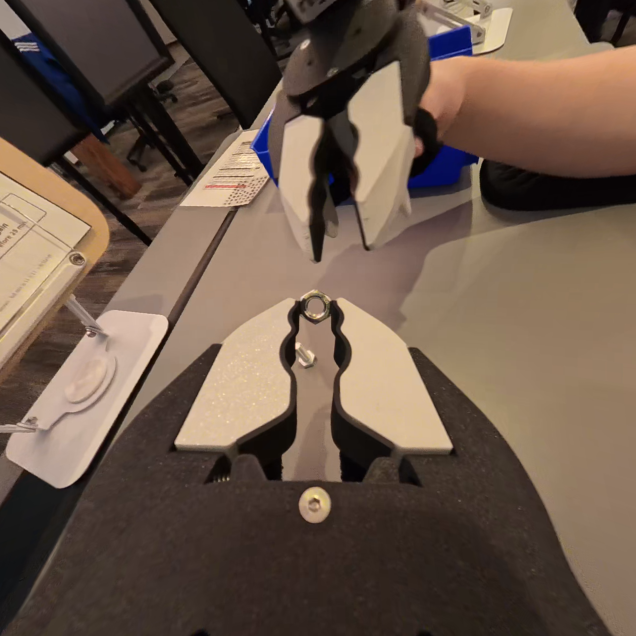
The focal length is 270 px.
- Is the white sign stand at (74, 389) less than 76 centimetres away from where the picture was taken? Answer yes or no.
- Yes
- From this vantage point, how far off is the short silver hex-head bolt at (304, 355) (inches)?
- The short silver hex-head bolt at (304, 355) sits about 10.8 inches away.
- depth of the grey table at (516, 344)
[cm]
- 23.9 centimetres.
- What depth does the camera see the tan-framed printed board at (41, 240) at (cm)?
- 26.3 centimetres.
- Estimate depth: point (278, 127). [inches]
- That's 6.7 inches.
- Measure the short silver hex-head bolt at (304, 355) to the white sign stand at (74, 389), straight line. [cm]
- They're about 33.0 centimetres apart.
